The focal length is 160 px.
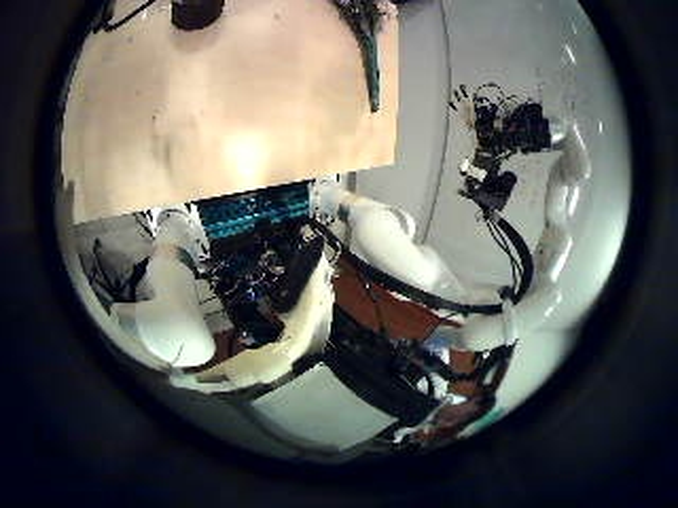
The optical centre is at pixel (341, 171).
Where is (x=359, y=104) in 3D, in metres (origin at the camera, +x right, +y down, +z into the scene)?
(0.061, -0.232, 0.530)

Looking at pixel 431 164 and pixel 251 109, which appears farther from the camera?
pixel 431 164

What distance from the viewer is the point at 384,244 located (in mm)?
278

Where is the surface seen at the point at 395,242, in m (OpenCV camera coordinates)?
(0.100, 0.133, 0.277)

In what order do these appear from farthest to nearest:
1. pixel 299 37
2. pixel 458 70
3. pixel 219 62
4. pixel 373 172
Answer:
pixel 373 172 → pixel 458 70 → pixel 299 37 → pixel 219 62

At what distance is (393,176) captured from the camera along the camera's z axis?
1283 millimetres

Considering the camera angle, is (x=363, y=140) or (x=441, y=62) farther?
(x=441, y=62)

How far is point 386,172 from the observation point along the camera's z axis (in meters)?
1.32

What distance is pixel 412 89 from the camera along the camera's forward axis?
41.74 inches

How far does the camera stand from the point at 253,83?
0.30 meters

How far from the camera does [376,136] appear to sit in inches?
24.91

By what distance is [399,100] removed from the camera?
1.15m

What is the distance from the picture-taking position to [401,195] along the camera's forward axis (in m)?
1.25

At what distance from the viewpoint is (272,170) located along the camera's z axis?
1.235ft

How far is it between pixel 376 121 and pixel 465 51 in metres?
0.91

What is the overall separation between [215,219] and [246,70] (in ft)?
1.22

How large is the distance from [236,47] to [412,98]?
1.15m

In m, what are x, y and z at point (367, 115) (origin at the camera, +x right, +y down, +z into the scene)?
(0.096, -0.208, 0.570)

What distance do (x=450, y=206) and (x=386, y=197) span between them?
0.53 m

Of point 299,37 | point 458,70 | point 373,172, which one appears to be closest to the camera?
point 299,37

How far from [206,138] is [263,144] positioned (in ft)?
0.42

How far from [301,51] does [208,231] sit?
0.54 meters
